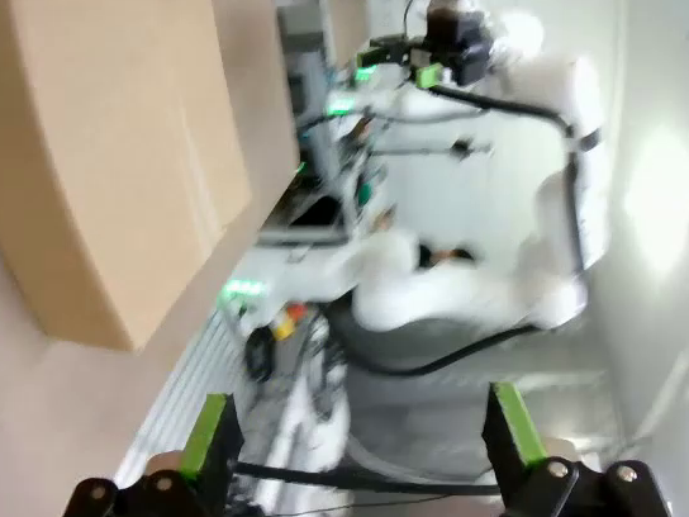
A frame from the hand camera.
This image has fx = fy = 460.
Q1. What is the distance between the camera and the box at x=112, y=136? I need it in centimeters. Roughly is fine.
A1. 28

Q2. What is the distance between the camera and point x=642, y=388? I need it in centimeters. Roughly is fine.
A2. 235

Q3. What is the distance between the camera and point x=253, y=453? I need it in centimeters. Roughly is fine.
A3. 96

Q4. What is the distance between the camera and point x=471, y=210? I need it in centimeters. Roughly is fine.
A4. 325

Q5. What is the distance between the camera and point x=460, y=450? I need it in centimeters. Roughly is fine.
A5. 280

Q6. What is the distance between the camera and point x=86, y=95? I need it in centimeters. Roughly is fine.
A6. 25

